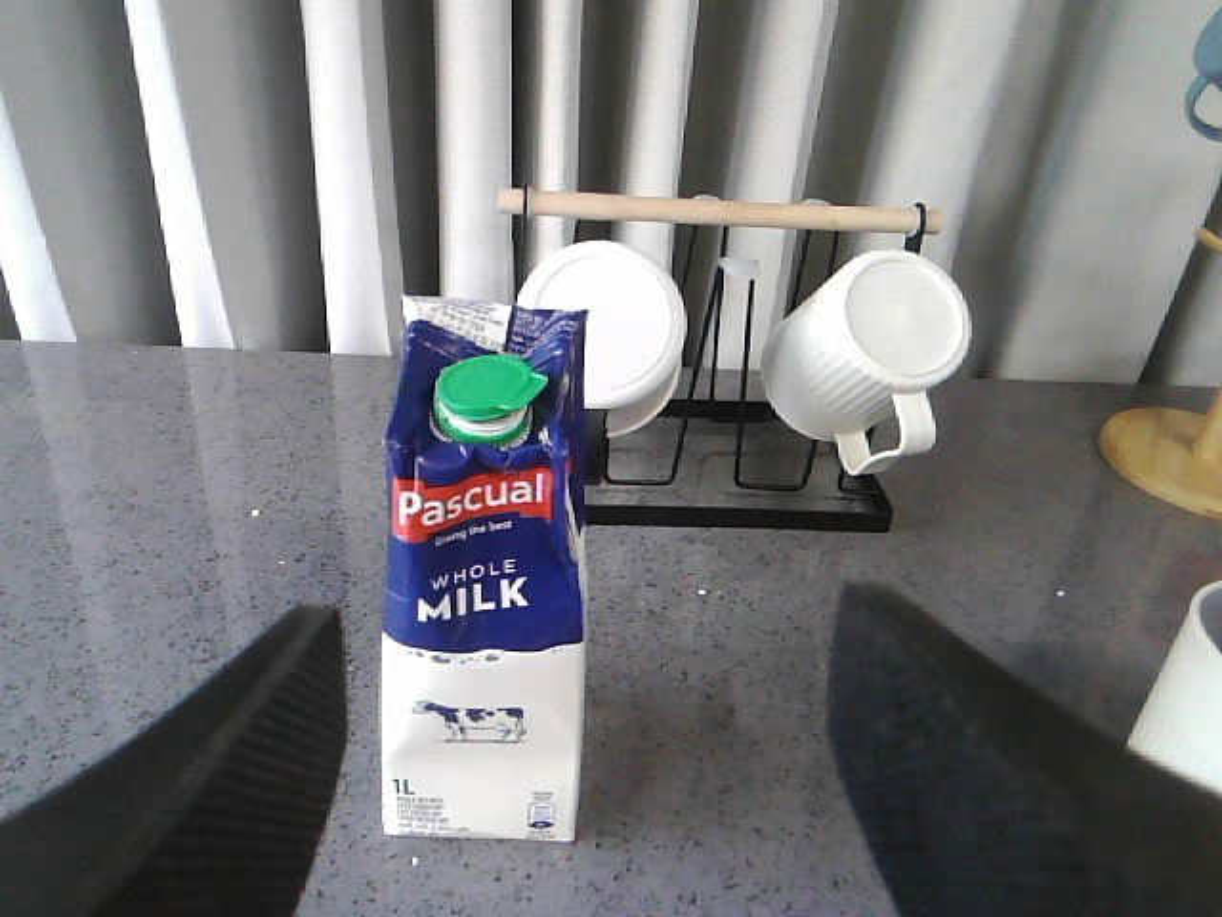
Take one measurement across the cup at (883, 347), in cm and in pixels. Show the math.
Actual size ≈ 11.5 cm
Edge pixels: (814, 438), (942, 271)
Size in pixels = √((942 - 814)² + (438 - 271)²) = 210 px
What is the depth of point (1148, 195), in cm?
67.1
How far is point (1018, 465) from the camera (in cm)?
63.1
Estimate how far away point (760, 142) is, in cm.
64.0
